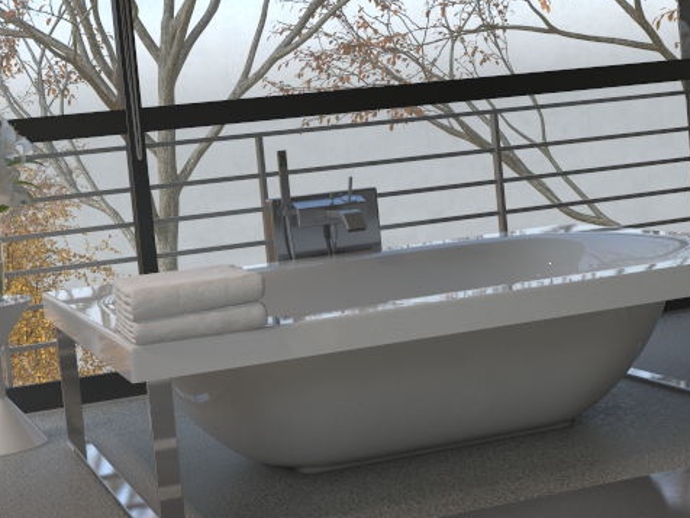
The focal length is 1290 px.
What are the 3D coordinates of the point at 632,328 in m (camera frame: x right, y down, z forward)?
(0.80, 0.19, 3.68)

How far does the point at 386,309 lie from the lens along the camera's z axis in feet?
10.2

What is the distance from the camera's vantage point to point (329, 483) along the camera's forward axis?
348 cm

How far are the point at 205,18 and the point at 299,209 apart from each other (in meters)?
14.3

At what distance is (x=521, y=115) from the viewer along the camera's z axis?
23.3 feet

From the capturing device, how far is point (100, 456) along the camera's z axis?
3.90m

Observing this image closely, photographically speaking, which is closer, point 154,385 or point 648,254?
point 154,385

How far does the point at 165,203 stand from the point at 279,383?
48.9 feet

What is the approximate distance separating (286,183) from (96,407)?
44.1 inches

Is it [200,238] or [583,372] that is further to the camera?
[200,238]

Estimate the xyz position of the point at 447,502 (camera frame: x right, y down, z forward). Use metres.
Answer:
(0.25, 0.60, 3.24)

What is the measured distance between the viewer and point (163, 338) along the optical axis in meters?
2.90

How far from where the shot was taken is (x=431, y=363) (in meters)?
3.43

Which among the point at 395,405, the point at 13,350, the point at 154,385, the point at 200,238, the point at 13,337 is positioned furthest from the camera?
the point at 13,337

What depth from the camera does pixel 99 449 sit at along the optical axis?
4.07m

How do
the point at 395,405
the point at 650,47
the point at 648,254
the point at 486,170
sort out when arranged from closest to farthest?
the point at 395,405 → the point at 648,254 → the point at 486,170 → the point at 650,47

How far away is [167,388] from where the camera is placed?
9.59ft

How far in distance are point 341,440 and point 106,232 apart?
310 centimetres

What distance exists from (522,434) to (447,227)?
3.13m

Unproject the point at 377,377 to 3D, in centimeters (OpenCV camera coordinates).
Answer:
(8, 31, 338)

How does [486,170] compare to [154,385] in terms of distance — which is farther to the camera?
[486,170]

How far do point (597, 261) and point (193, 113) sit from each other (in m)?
1.61

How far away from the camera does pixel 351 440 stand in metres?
3.49
